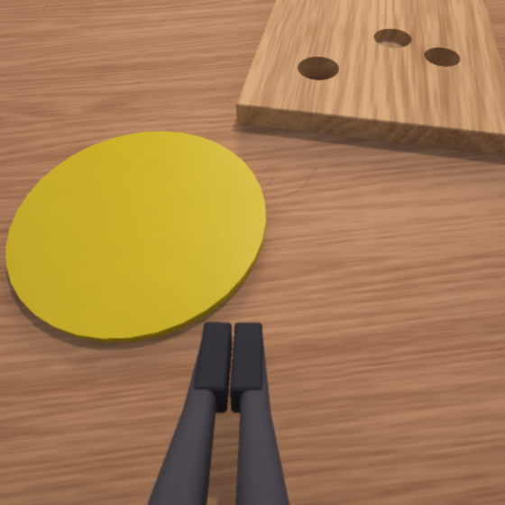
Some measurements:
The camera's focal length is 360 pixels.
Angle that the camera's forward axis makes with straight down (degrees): 33 deg
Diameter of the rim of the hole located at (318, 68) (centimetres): 2.1 cm
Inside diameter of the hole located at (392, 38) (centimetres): 2.0 cm
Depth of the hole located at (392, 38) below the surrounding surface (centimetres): 0.6 cm
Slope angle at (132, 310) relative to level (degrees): 0 deg
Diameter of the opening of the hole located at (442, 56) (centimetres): 1.8 cm
